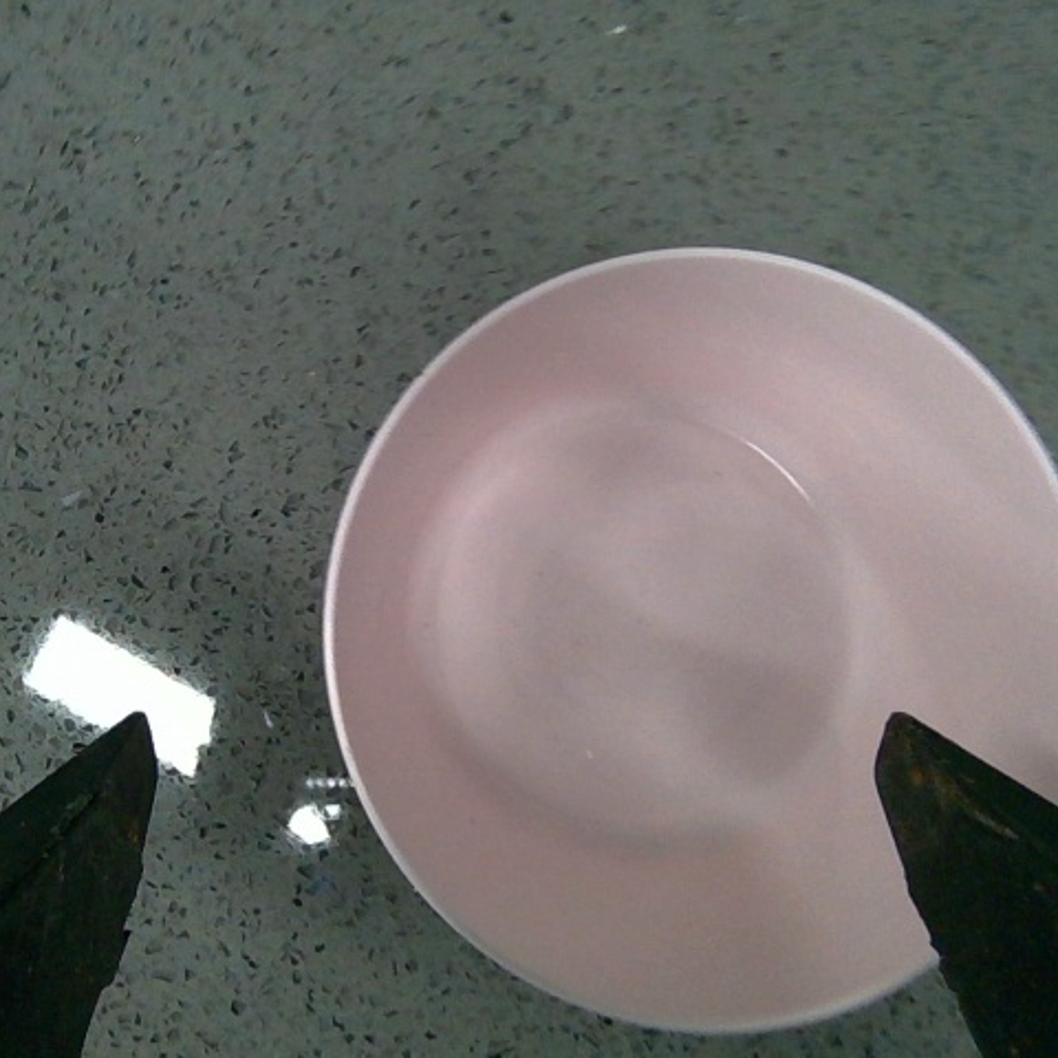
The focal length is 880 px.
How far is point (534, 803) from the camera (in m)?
0.163
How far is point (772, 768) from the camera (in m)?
0.167
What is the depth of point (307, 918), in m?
0.168
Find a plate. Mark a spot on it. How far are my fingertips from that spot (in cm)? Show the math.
Where the fingertips would meet: at (497, 737), depth ~ 10.0 cm
Plate: at (704, 516), depth ~ 17.0 cm
Forward = object depth - fingertip depth = 17.0 - 10.0 = 7.0 cm
Right of the fingertips ~ 4.5 cm
Down from the fingertips ~ -2.7 cm
Total distance = sqrt(forward**2 + right**2 + down**2) = sqrt(7.0**2 + 4.5**2 + (-2.7)**2) = 8.7 cm
